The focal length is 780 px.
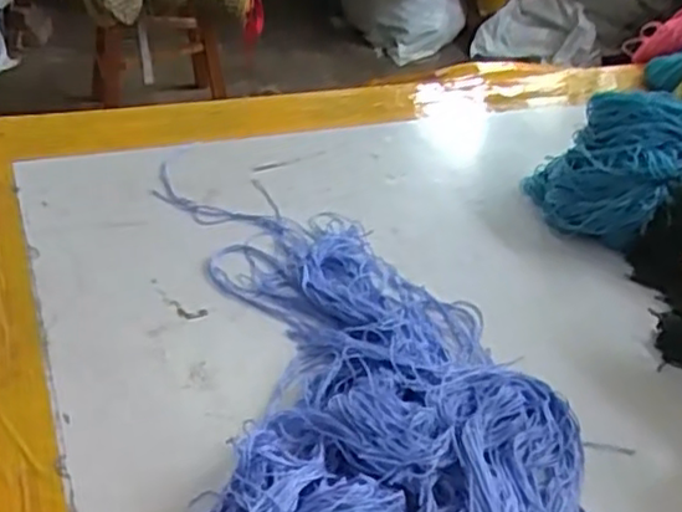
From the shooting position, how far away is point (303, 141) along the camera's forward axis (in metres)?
0.76

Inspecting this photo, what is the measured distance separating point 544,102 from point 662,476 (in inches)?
19.41

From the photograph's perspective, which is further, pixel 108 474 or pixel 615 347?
pixel 615 347

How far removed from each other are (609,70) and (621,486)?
0.68 meters

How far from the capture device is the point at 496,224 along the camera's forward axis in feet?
2.26

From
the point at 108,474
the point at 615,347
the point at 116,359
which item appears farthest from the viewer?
the point at 615,347

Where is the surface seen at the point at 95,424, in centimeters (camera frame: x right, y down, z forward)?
(-15.0, 10.2, 47.3)

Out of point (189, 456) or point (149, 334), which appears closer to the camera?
point (189, 456)

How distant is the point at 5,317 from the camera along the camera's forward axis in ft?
1.74

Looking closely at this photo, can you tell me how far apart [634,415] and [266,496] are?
0.27 meters

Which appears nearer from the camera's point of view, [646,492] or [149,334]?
[646,492]

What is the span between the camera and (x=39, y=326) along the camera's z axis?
0.53 meters

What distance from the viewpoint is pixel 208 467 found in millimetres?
451

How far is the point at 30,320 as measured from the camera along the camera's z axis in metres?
0.53

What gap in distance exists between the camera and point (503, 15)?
2.62 metres

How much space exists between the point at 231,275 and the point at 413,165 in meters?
0.25

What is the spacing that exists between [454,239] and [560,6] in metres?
2.16

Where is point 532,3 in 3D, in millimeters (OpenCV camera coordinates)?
(639, -845, 2611)

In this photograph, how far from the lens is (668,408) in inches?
21.03

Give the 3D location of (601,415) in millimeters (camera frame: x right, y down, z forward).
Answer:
(173, 106, 519)

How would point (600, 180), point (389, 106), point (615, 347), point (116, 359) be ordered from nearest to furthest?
point (116, 359)
point (615, 347)
point (600, 180)
point (389, 106)

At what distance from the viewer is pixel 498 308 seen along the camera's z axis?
23.55 inches

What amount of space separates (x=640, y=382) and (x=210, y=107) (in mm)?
477
